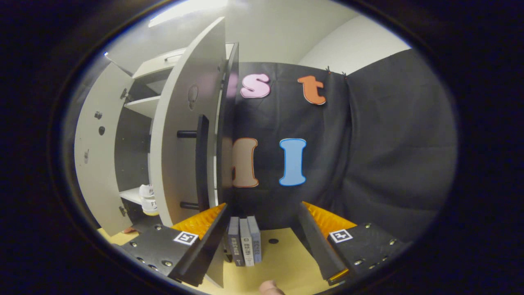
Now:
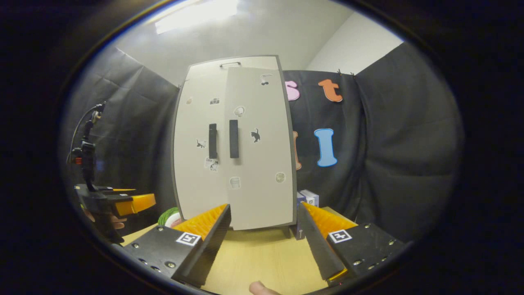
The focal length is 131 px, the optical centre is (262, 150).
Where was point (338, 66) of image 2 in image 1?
[329, 64]
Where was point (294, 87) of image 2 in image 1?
[265, 81]
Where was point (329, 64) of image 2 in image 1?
[322, 62]
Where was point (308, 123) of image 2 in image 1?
[273, 130]
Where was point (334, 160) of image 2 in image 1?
[301, 179]
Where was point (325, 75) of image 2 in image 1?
[309, 71]
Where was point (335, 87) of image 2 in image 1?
[319, 86]
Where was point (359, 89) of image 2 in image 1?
[349, 92]
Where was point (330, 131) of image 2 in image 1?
[302, 142]
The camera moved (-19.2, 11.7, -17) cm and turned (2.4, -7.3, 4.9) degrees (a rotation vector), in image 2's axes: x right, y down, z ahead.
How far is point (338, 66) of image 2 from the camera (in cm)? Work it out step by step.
Match in image 1: (329, 64)
Lens distortion: too large to triangulate
Depth ≈ 113.1 cm
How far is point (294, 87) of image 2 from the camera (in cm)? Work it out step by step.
Match in image 1: (265, 81)
Lens distortion: too large to triangulate
Depth ≈ 95.4 cm
